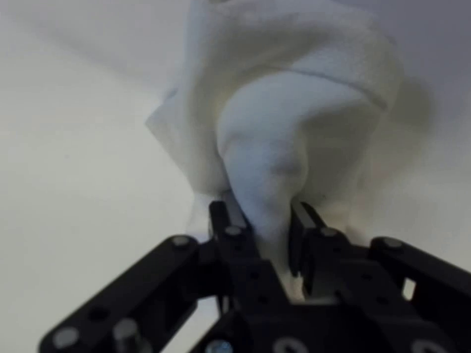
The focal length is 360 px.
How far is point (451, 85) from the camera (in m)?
0.148
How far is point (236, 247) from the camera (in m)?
0.119
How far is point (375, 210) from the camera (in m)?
0.184
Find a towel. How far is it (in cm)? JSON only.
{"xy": [262, 125], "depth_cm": 14.4}
